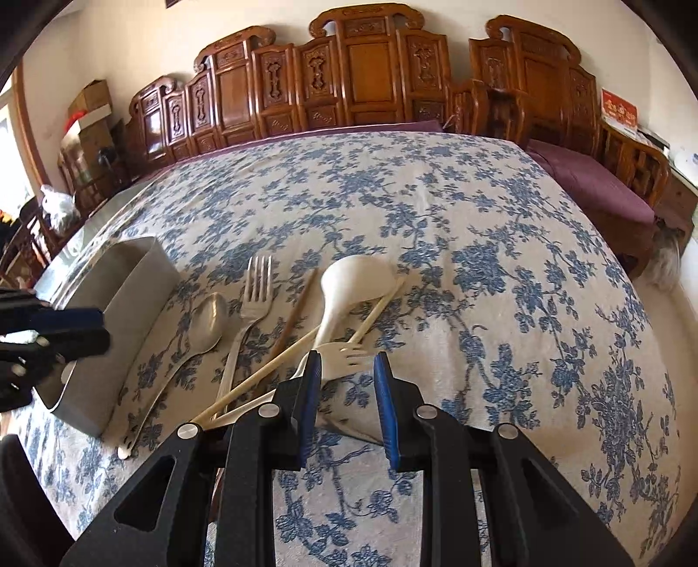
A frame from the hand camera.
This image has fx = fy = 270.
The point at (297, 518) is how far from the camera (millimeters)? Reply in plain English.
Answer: The range from the camera to the point at (297, 518) is 103 millimeters.
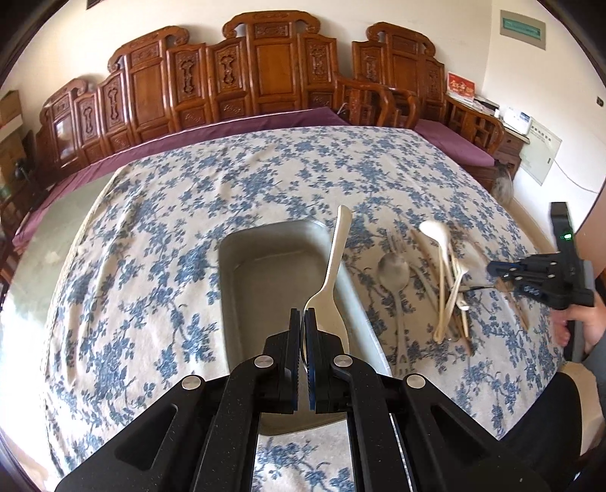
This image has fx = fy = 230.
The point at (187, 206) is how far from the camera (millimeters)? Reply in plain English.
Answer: The range from the camera to the point at (187, 206) is 373 millimeters.
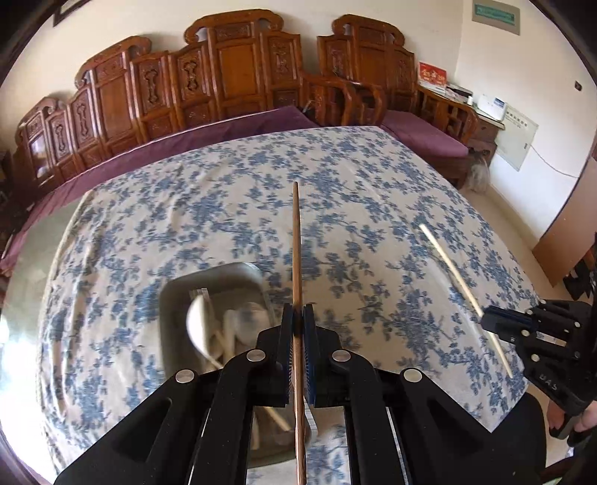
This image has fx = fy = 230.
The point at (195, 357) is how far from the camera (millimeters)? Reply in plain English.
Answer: The range from the camera to the point at (195, 357) is 228 millimeters.
